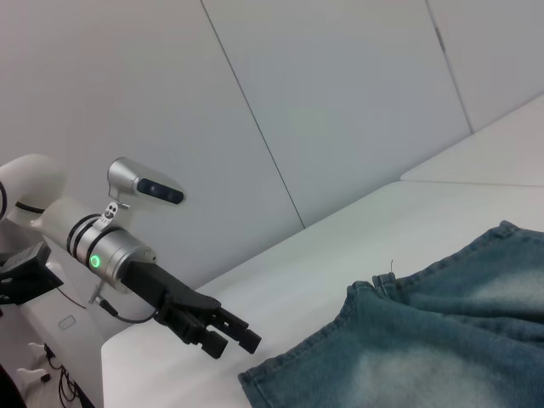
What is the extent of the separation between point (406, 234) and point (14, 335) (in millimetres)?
2346

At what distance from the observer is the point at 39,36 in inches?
31.33

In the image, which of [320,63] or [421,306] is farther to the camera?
[320,63]

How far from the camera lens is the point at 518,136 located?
0.886 m

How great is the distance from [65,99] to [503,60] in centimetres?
81.4

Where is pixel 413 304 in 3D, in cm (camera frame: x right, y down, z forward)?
(13.3, 9.7, 50.4)

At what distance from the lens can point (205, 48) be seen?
34.38 inches

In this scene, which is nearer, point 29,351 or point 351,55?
point 351,55

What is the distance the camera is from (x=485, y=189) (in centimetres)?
72.9

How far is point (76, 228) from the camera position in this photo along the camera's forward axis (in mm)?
580

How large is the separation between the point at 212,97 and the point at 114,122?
167 mm

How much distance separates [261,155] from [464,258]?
17.99 inches

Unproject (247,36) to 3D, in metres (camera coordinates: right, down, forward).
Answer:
(-0.051, -0.291, 0.890)

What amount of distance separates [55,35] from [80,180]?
22.7 cm

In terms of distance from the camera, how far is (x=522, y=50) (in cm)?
103.1

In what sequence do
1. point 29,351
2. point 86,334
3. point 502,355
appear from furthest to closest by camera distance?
point 29,351
point 86,334
point 502,355

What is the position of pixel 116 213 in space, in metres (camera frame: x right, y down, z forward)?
(-0.183, 0.010, 0.590)

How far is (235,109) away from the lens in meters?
0.899

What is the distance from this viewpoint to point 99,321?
875 mm

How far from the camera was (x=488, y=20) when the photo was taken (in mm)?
1000

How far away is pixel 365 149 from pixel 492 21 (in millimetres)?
352

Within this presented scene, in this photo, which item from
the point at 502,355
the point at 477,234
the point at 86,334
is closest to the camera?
the point at 502,355

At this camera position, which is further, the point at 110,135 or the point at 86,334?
the point at 86,334
